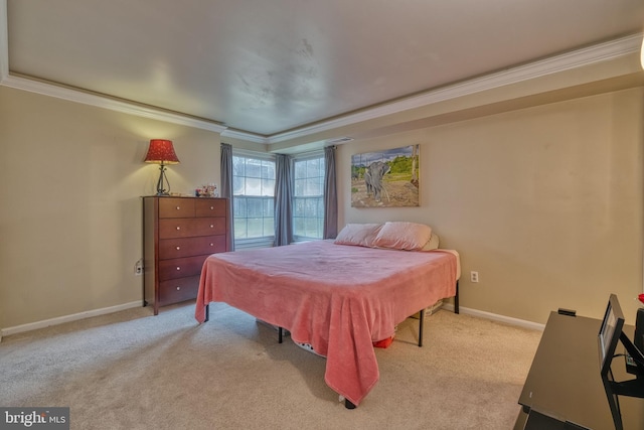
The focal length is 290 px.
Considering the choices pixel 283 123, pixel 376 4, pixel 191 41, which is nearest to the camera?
pixel 376 4

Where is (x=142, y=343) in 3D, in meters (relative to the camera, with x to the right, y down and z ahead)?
(-1.51, 1.09, 2.45)

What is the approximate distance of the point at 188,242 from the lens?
3.38 m

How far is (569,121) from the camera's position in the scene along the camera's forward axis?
2.55 meters

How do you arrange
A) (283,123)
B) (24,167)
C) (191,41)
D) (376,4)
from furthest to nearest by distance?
(283,123) > (24,167) > (191,41) > (376,4)

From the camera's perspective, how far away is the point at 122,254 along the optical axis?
3287mm

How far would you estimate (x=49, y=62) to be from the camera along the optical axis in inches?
93.1

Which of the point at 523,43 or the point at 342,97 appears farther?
the point at 342,97

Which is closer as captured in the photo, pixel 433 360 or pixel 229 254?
pixel 433 360

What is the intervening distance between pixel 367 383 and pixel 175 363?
1.45 metres

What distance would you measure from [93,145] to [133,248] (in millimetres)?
1179

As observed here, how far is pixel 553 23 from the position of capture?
72.6 inches

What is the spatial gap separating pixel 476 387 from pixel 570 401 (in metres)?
1.16

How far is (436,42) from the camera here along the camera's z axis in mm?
2062

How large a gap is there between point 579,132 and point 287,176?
3803 millimetres

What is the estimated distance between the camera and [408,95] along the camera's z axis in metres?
3.03

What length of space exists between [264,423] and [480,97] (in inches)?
119

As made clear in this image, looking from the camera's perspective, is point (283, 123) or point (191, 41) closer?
point (191, 41)

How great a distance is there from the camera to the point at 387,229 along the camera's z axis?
3451 mm

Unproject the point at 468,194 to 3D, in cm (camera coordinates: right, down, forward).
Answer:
(158, -22, 314)

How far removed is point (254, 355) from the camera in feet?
7.43

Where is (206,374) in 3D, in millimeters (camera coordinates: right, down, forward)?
(-795, 1097, 2008)

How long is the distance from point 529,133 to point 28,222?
4.76 meters
